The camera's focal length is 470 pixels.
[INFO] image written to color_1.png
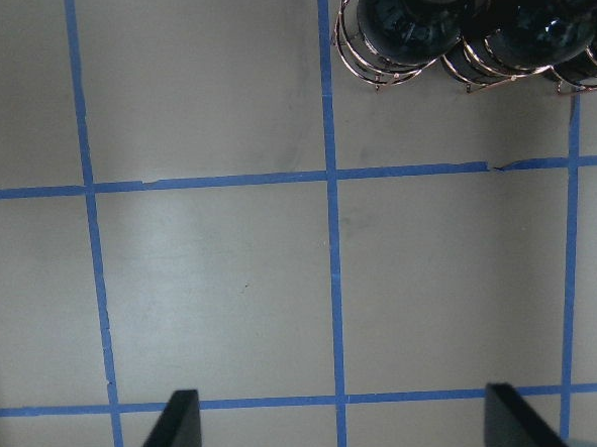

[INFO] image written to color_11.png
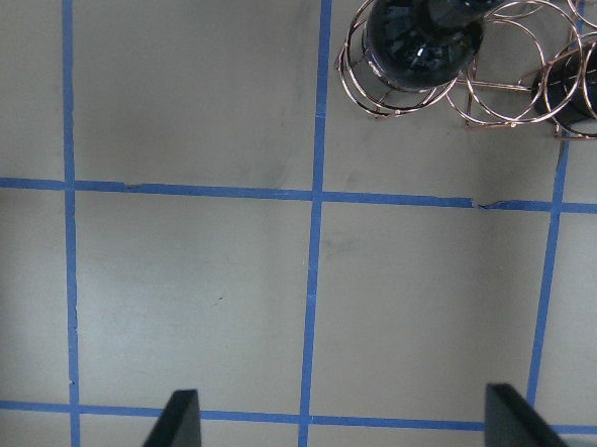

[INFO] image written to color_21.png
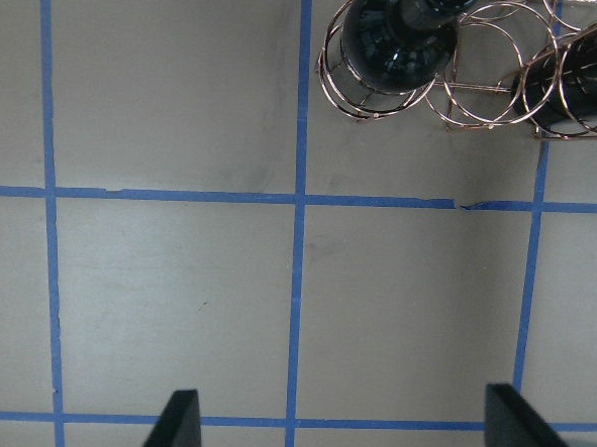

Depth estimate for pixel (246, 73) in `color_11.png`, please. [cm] approx. 45 cm
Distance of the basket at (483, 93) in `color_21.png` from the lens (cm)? approx. 45 cm
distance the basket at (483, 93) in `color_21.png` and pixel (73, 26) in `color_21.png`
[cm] approx. 39 cm
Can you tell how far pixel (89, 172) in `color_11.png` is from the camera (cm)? approx. 46 cm
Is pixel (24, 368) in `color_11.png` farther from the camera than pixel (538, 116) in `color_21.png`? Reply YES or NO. YES
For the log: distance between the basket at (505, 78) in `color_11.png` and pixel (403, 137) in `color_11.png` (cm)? approx. 11 cm
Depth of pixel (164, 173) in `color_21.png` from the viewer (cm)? approx. 46 cm
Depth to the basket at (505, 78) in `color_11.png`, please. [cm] approx. 44 cm
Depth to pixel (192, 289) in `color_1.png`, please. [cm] approx. 49 cm
